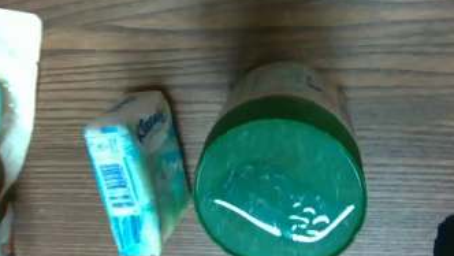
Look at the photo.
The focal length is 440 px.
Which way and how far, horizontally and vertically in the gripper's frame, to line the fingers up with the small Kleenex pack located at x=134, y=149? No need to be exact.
Left 4 centimeters / down 5 centimeters.
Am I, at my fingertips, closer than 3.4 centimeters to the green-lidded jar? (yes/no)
no
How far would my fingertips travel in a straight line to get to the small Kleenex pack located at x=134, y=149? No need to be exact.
12 centimeters.
